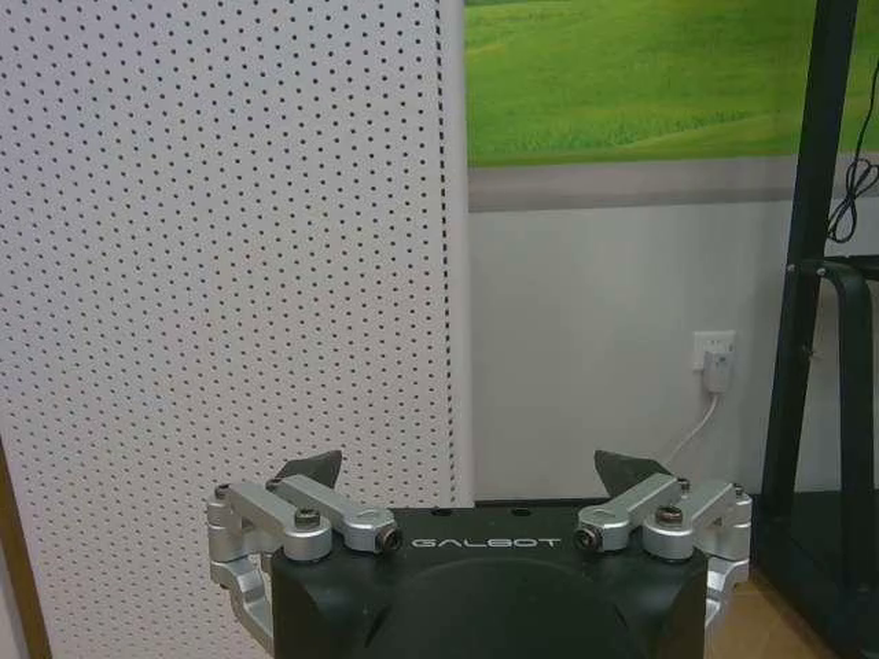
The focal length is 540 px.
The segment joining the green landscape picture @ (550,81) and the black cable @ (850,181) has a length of 21.4 inches.
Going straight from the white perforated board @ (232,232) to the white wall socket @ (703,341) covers 36.9 inches.
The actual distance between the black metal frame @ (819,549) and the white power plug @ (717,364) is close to 14.4 inches.
